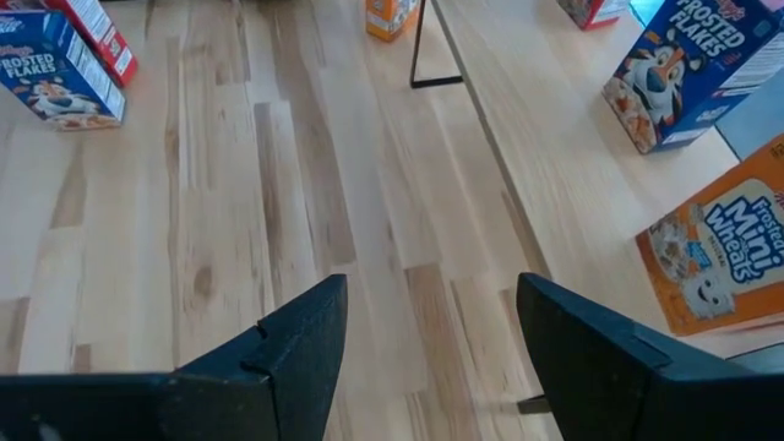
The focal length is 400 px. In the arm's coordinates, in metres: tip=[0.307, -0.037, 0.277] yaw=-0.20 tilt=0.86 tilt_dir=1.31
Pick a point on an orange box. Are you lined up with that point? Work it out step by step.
Orange box: pixel (712, 249)
Spot straight below the gripper: (391, 392)
Offset right in the image ≈ 0.169 m
Offset up in the image ≈ 0.056 m
Image right, in the arm's axes = (cos(yaw), sin(yaw)) = (cos(-0.20), sin(-0.20)) = (0.980, -0.199)
Image up, in the arm's axes = (-sin(yaw), cos(yaw)) = (0.199, 0.980)
Move = offset right × image right + offset up × image up = 0.169 × (0.980, -0.199) + 0.056 × (0.199, 0.980) = (0.177, 0.021) m
New position = tip + move = (0.307, -0.037) + (0.177, 0.021) = (0.484, -0.016) m
Distance to move = √(0.177² + 0.021²) = 0.178 m
Lined up (within 0.02 m)? 0.178 ≥ 0.02, so no
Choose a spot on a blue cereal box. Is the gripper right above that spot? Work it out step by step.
Blue cereal box: pixel (706, 53)
Spot straight below the gripper: (391, 392)
Offset right in the image ≈ 0.188 m
Offset up in the image ≈ 0.178 m
Image right, in the arm's axes = (cos(yaw), sin(yaw)) = (cos(-0.20), sin(-0.20)) = (0.980, -0.199)
Image up, in the arm's axes = (-sin(yaw), cos(yaw)) = (0.199, 0.980)
Move = offset right × image right + offset up × image up = 0.188 × (0.980, -0.199) + 0.178 × (0.199, 0.980) = (0.220, 0.137) m
New position = tip + move = (0.307, -0.037) + (0.220, 0.137) = (0.527, 0.100) m
Distance to move = √(0.220² + 0.137²) = 0.259 m
Lined up (within 0.02 m)? 0.259 ≥ 0.02, so no
